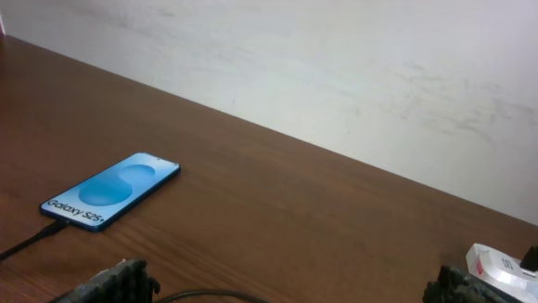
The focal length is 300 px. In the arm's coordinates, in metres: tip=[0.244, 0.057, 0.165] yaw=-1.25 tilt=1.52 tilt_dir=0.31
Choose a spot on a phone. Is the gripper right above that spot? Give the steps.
Phone: pixel (91, 204)
Where the gripper would land: below the image
Gap right in the image ≈ -0.197 m
Gap up in the image ≈ 0.209 m
Image right, in the arm's axes = (cos(yaw), sin(yaw)) = (cos(-1.25), sin(-1.25)) = (0.315, -0.949)
Image up, in the arm's axes = (-sin(yaw), cos(yaw)) = (0.949, 0.315)
Move = gap right * image right + gap up * image up = -0.197 * (0.315, -0.949) + 0.209 * (0.949, 0.315) = (0.136, 0.253) m
Goal = tip + move = (0.244, 0.057) + (0.136, 0.253) = (0.380, 0.310) m
Length of the move = sqrt(0.136^2 + 0.253^2) = 0.287 m
Lined up (within 0.02 m)? 0.287 >= 0.02, so no
